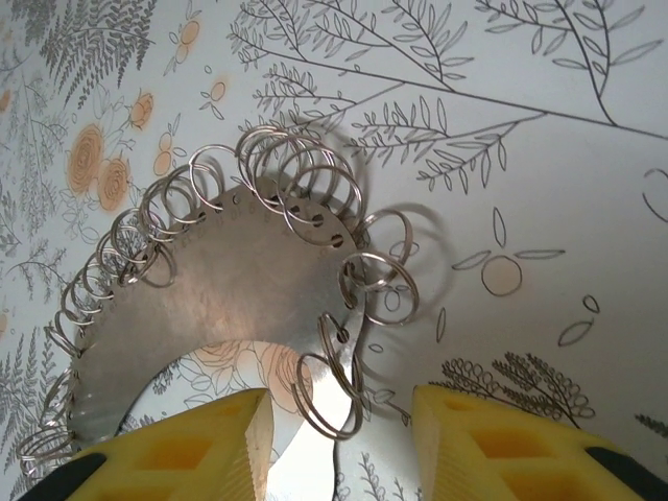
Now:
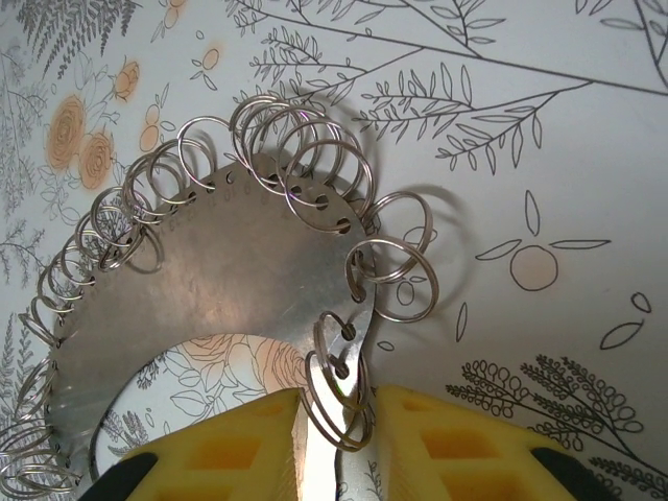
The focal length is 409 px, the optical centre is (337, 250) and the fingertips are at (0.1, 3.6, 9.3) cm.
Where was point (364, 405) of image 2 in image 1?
[357, 402]
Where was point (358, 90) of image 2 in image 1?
[349, 119]
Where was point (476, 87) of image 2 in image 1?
[450, 117]
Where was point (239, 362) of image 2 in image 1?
[246, 367]
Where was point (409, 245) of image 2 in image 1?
[391, 258]
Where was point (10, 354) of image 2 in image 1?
[34, 365]
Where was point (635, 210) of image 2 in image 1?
[584, 224]
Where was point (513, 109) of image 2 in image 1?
[481, 136]
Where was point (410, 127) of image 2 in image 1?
[394, 153]
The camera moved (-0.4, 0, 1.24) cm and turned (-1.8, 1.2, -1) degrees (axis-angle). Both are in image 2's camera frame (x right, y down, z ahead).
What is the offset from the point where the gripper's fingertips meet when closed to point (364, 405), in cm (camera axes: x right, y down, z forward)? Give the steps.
Match in image 1: (357, 402)
Lens distortion: small
With the camera's turn undone = (357, 402) rotated by (1.8, -1.2, 1) degrees = (346, 388)
Parallax in x = 346 − 364 = -18 px
Pixels from centre = 346 − 337 = 9 px
Depth = (focal length × move right − pixels from centre × move ahead) ÷ parallax = (409 × (-0.4) − 9 × 1.24) ÷ (-18) = (-163.6 − 11.16) ÷ (-18) = -174.76 ÷ (-18) = 9.7 cm
Right of the camera = (x − centre x) × depth ÷ focal length = (364 − 337) × 9.7 ÷ 409 = 0.6 cm
Down from the camera = (y − centre y) × depth ÷ focal length = (405 − 250) × 9.7 ÷ 409 = 3.7 cm
Offset = (right, down, depth) − fingertips = (0.6, 3.7, 9.7) − (0.1, 3.6, 9.3) = (0.5, 0.1, 0.4) cm
If I closed now, would that point be between the fingertips? yes
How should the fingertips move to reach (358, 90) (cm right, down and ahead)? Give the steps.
Match in image 1: (349, 119)
Lens distortion: small
With the camera's turn undone = (349, 119) rotated by (1.8, -1.2, 1) degrees = (343, 105)
Parallax in x = 343 − 358 = -15 px
Pixels from centre = 343 − 337 = 6 px
Depth = (focal length × move right − pixels from centre × move ahead) ÷ parallax = (409 × (-0.4) − 6 × 1.24) ÷ (-15) = (-163.6 − 7.44) ÷ (-15) = -171.04 ÷ (-15) = 11.4 cm
Right of the camera = (x − centre x) × depth ÷ focal length = (358 − 337) × 11.4 ÷ 409 = 0.6 cm
Down from the camera = (y − centre y) × depth ÷ focal length = (90 − 250) × 11.4 ÷ 409 = -4.5 cm
Offset = (right, down, depth) − fingertips = (0.6, -4.5, 11.4) − (0.1, 3.6, 9.3) = (0.5, -8.1, 2.1) cm
If I closed now, would that point be between the fingertips? no
